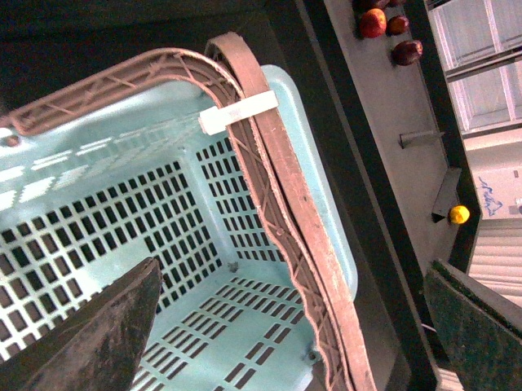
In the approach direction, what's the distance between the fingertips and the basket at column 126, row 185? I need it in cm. The along-axis distance from the fingertips to the basket at column 126, row 185 works out to 27 cm.
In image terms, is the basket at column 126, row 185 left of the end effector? Yes.
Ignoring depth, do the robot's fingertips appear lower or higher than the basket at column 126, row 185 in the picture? In the picture, the robot's fingertips appear lower than the basket at column 126, row 185.
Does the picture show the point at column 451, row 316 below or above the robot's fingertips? In the picture, the point at column 451, row 316 is below the robot's fingertips.
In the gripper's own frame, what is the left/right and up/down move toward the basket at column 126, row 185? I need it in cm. To center the basket at column 126, row 185 on the tool axis, the gripper moves 17 cm to the left and 11 cm down.
